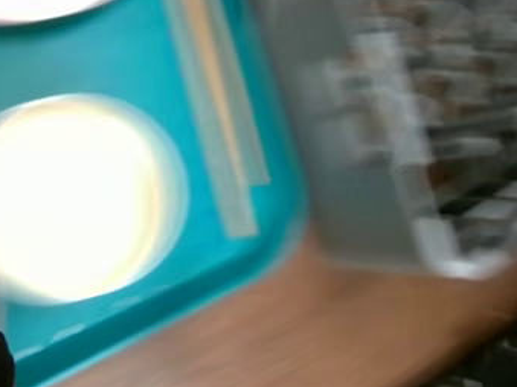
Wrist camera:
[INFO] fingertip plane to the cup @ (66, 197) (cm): 16.1
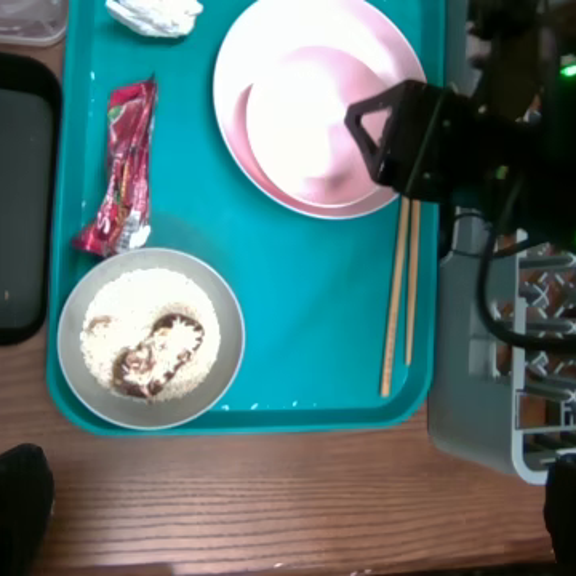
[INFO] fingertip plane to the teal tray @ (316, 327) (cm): 30.0
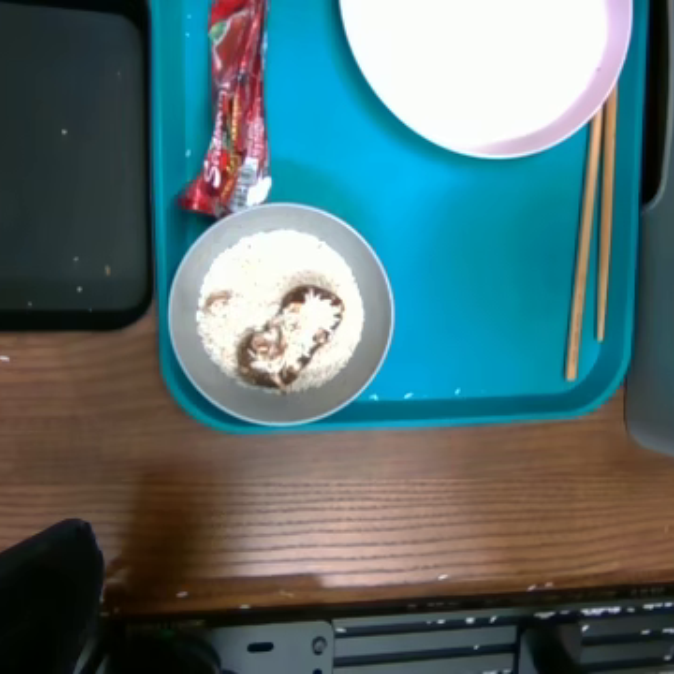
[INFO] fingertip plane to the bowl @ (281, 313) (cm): 24.8
